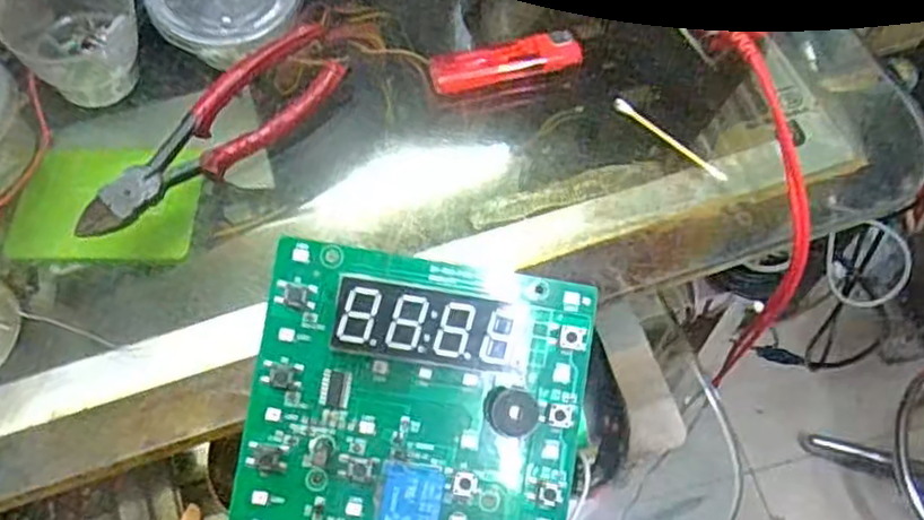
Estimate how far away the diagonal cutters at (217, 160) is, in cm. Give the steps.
Endpoints: (77, 237), (339, 61)
Physical span: about 15.8 cm
Apparent span = sqrt((339 - 77)^2 + (237 - 61)^2) = 316 px
Focal length: about 760 px
Depth = focal length * physical span / apparent span = 760 * 15.8 / 316 = 38.0 cm
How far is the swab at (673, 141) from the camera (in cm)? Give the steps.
Endpoints: (613, 100), (727, 178)
Physical span: about 6.9 cm
Apparent span = sqrt((727 - 613)^2 + (178 - 100)^2) = 138 px
Depth = focal length * physical span / apparent span = 760 * 6.9 / 138 = 38.0 cm
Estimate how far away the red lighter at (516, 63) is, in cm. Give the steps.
Endpoints: (431, 79), (581, 46)
Physical span: about 8.2 cm
Apparent span = sqrt((581 - 431)^2 + (79 - 46)^2) = 154 px
Depth = focal length * physical span / apparent span = 760 * 8.2 / 154 = 40.5 cm
